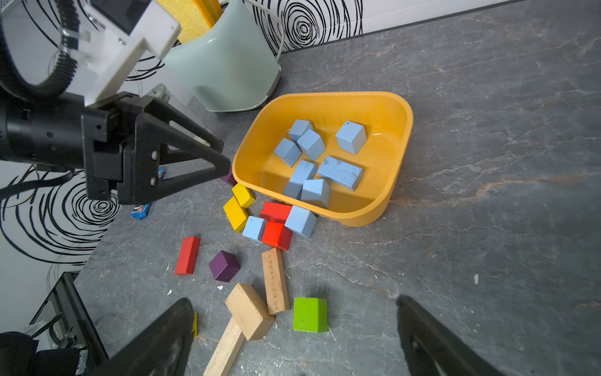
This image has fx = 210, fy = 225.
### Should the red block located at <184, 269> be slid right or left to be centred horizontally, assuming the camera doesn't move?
right

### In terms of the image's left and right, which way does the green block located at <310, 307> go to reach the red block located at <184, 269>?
left

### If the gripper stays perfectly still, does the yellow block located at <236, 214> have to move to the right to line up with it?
Yes.

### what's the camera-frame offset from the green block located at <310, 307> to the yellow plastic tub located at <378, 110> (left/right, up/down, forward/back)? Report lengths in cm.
right by 9.7 / up by 21.7 / forward by 5.5

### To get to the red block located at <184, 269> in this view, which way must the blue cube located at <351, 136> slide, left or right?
left

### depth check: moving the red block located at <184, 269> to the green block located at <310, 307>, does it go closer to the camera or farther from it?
closer

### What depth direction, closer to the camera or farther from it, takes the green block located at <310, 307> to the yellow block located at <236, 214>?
farther

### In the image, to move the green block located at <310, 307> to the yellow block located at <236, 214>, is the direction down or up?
up

